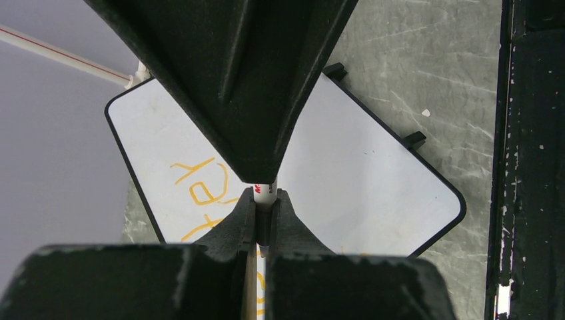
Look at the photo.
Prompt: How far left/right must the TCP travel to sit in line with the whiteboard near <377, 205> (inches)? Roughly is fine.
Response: Probably 4 in to the right.

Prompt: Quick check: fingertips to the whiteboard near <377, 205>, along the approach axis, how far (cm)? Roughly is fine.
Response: That'd be 8 cm.

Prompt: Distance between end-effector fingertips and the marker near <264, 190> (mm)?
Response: The marker near <264, 190> is 36 mm away.

